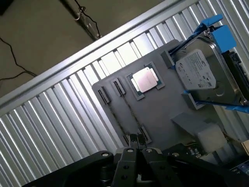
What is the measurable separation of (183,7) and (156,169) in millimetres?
343

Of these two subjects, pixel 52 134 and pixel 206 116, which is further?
pixel 52 134

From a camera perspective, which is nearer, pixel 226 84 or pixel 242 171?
pixel 226 84

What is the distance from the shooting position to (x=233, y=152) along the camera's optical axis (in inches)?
12.84

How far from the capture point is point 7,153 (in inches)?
13.48

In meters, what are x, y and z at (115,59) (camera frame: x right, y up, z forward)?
(-0.018, 0.077, 0.328)

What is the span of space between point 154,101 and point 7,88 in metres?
1.277

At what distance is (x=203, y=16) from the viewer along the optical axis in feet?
1.051

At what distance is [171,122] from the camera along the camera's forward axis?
0.319 meters

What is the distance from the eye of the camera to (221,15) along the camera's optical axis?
0.512 feet

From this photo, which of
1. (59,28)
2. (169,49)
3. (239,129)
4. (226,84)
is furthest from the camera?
(59,28)

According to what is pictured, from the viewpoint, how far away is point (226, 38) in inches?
6.41

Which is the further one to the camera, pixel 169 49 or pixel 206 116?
pixel 206 116

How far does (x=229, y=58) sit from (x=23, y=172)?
44.2 cm

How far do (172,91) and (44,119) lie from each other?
0.938ft

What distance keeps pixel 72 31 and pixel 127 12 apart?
0.429 m

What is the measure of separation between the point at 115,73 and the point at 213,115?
0.223 meters

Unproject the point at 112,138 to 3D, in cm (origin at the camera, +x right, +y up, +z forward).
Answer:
(-2.4, -9.3, 33.4)

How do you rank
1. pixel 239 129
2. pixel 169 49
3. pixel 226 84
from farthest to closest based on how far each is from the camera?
1. pixel 239 129
2. pixel 169 49
3. pixel 226 84

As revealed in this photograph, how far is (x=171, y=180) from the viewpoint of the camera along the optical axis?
73 millimetres

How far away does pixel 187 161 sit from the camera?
0.093 meters

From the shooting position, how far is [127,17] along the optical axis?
1081 mm

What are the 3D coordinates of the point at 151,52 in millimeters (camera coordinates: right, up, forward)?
(57, 88, 318)
